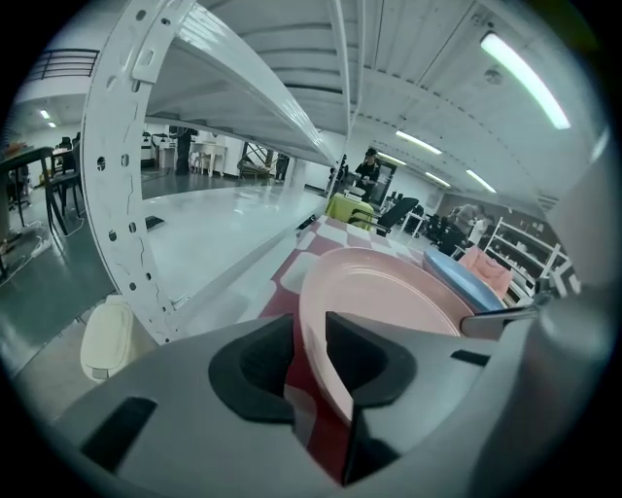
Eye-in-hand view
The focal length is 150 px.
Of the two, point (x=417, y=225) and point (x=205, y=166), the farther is point (x=417, y=225).
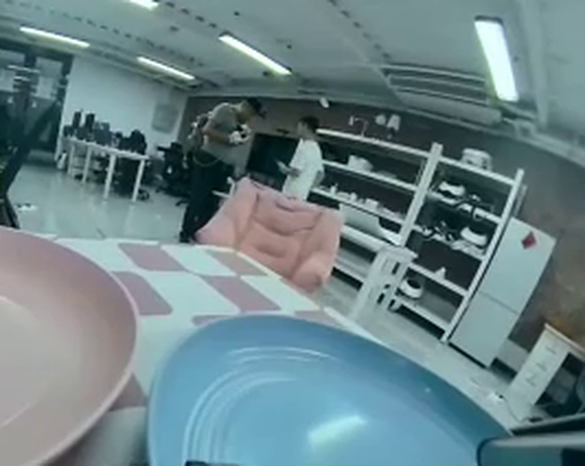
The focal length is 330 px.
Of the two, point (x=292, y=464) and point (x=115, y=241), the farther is point (x=115, y=241).
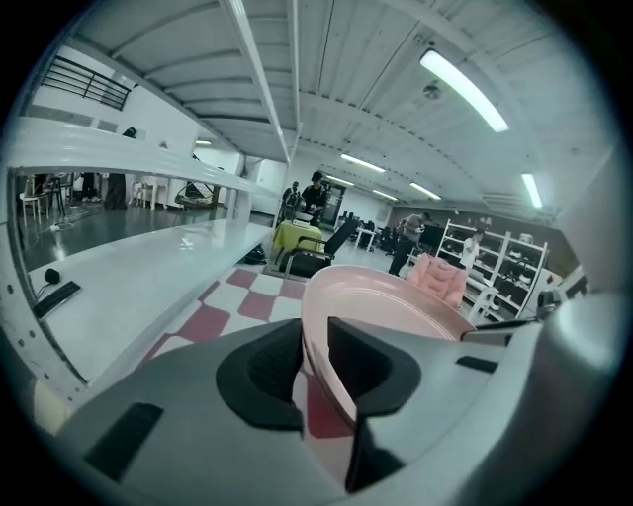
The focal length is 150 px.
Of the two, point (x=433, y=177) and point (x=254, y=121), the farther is point (x=433, y=177).
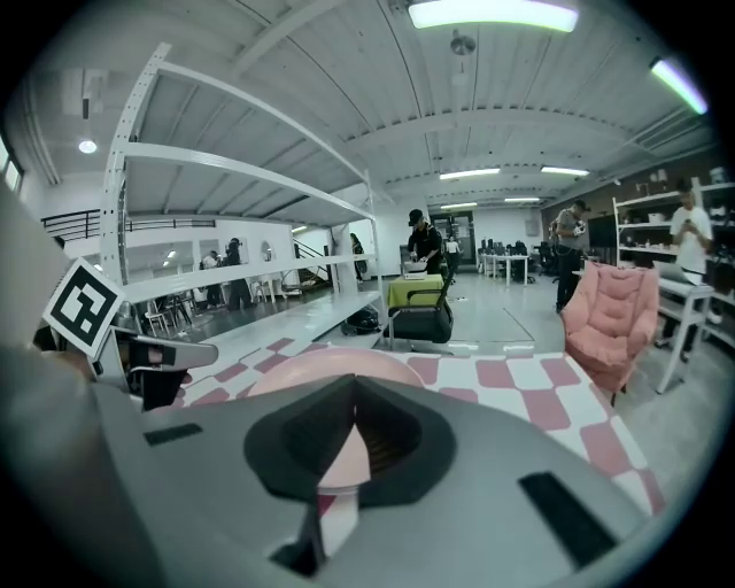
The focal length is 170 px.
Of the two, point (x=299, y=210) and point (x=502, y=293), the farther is point (x=502, y=293).
